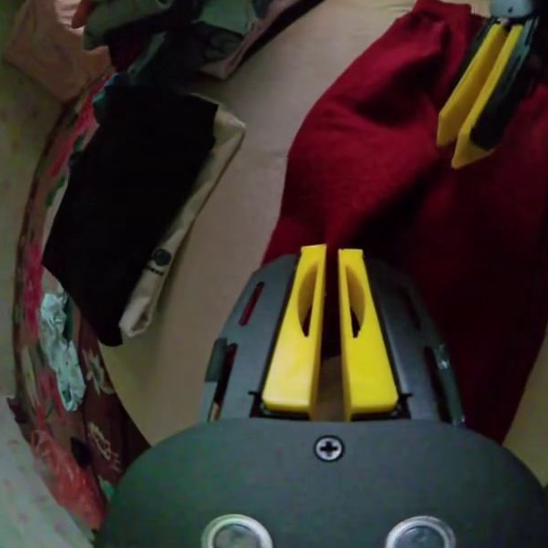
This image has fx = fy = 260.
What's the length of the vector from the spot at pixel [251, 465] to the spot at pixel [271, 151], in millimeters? About 319 millimeters
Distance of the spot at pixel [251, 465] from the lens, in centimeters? About 4.9 centimeters
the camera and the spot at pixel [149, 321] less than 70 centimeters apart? Yes
